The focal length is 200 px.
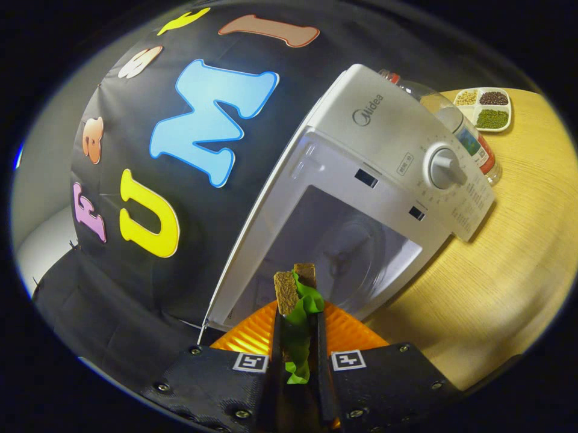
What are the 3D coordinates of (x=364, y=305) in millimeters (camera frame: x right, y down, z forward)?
(109, 149, 245)

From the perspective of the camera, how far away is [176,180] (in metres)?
0.494

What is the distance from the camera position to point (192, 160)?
1.536ft

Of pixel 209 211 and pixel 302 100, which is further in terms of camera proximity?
pixel 209 211

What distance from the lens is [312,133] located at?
11.4cm

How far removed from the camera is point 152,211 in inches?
21.13

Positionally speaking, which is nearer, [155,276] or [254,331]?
[254,331]

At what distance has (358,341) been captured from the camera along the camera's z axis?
0.073 metres

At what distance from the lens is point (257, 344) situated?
76 millimetres

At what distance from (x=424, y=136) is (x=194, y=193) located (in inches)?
21.51

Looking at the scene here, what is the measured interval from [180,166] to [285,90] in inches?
14.07

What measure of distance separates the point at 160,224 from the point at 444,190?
70.3 centimetres

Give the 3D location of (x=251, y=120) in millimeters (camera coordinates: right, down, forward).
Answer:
(-93, -268, 422)

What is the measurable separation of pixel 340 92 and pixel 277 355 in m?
0.167

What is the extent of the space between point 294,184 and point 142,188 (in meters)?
0.602

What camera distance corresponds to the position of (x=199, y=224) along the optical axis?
553 millimetres

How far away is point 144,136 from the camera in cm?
42.9

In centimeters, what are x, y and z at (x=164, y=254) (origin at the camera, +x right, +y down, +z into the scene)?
(-45.1, 15.1, 59.8)

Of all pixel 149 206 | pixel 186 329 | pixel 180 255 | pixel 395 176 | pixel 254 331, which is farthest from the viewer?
pixel 186 329

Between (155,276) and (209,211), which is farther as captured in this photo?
(155,276)

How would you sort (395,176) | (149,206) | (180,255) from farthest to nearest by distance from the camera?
(180,255)
(149,206)
(395,176)

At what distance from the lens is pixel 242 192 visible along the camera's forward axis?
1.678 ft

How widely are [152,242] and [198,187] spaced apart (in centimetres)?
32.2
